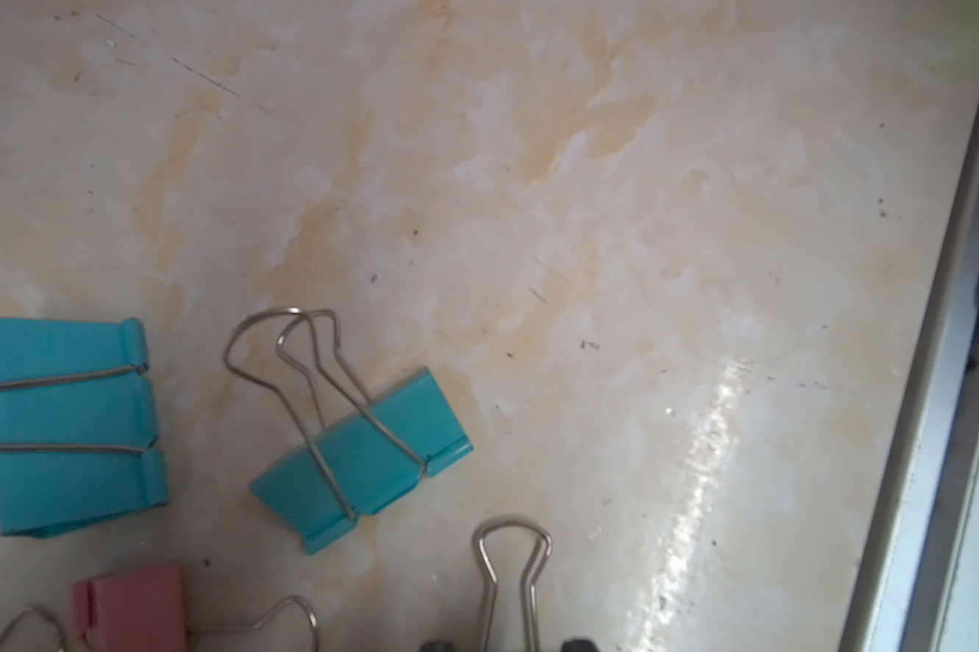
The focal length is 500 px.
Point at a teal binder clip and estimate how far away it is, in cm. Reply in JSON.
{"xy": [354, 467], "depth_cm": 12.7}
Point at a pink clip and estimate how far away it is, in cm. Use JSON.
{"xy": [129, 611], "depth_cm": 12.0}
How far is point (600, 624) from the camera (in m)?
0.134
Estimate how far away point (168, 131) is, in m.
0.157
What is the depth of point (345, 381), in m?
0.145
